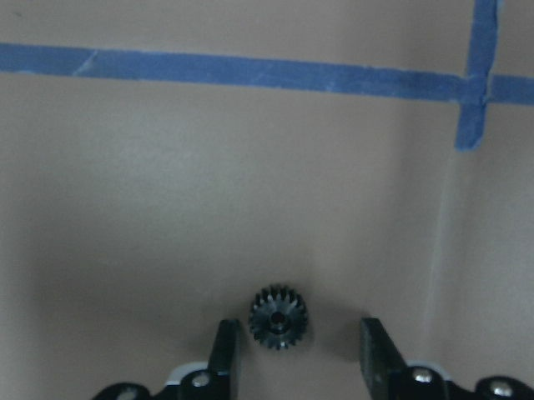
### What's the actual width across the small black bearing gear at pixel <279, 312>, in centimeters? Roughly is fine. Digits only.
2

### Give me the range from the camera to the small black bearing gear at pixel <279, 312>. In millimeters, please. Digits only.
147

